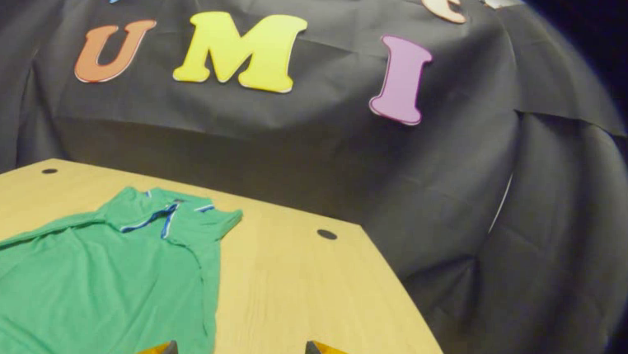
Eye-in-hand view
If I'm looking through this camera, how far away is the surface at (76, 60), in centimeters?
59.1cm

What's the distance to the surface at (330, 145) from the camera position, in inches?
29.0in

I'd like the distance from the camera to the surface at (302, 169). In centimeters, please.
75.1cm

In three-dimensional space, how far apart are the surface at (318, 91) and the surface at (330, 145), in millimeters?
174mm

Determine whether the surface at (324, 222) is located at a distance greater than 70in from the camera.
no

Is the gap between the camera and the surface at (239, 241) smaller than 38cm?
no

